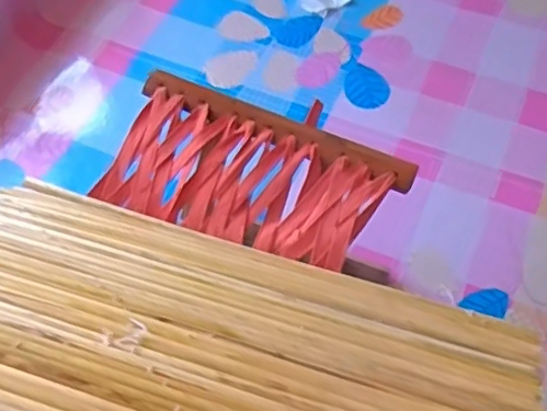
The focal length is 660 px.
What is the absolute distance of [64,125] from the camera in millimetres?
994

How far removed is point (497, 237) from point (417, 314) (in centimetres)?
41.2

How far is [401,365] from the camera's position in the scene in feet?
1.348

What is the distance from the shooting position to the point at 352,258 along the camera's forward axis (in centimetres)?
81.0

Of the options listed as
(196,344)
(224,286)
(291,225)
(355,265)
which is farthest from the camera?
(355,265)

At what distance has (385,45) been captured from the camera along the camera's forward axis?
103.0 cm

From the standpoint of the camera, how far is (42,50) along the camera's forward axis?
1035 millimetres

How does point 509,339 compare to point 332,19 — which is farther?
point 332,19

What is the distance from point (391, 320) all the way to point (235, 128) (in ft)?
0.870

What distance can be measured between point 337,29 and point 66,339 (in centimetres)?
80.0

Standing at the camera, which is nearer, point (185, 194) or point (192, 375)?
point (192, 375)

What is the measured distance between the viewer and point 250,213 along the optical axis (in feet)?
2.043

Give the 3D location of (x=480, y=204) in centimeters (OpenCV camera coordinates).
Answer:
(27.7, -0.1, 87.6)

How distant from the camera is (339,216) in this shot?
60.3 cm

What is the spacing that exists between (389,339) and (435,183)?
0.478m

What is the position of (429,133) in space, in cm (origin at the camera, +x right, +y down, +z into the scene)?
(21.7, -10.1, 91.9)

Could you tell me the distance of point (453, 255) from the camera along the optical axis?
0.850 meters

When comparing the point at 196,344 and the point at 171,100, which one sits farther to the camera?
the point at 171,100

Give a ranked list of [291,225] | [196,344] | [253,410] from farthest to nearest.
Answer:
[291,225] > [196,344] > [253,410]

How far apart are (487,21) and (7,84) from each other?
74.3cm

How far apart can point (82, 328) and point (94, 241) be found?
145 millimetres

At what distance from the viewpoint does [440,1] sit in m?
1.072

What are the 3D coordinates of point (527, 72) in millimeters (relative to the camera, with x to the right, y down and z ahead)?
(381, -199, 983)
